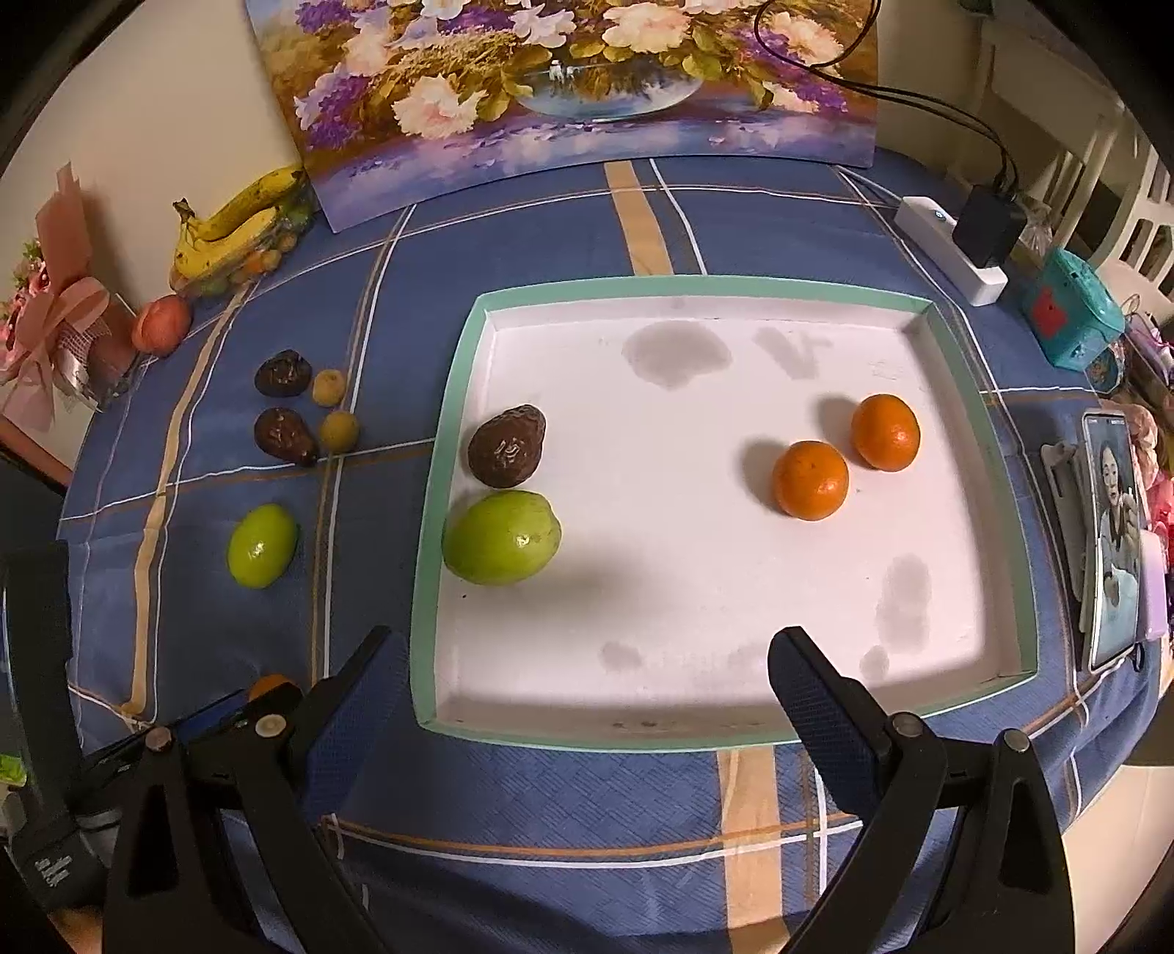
<question>gripper aperture needed for the dark fruit located at [507, 446]? Reply in plain English.</question>
<answer>Measured across, the dark fruit located at [507, 446] comes to 39 millimetres.</answer>
<question>How far does the green fruit located at [503, 537] lie from the point of view of this shot? Reply in plain English.</question>
<answer>The green fruit located at [503, 537] lies at roughly 178 millimetres from the camera.</answer>
